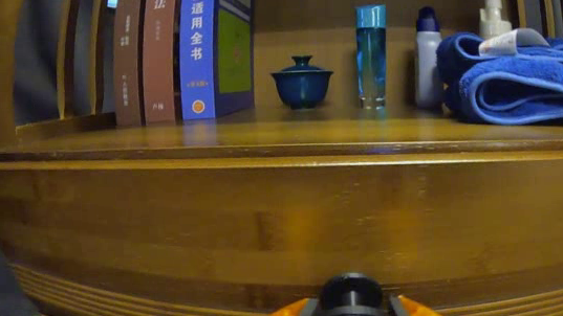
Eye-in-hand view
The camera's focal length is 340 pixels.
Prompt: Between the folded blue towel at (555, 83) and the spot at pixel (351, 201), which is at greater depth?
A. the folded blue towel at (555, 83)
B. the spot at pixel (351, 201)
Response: A

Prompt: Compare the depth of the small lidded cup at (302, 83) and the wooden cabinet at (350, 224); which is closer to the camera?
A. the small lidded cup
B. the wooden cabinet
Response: B

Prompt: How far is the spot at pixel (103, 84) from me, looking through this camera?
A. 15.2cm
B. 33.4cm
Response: B

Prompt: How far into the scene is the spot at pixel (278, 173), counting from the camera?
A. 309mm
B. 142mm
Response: B

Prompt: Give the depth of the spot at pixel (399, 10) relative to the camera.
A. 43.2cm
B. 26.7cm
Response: A

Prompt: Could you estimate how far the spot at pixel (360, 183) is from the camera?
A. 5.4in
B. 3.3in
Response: A

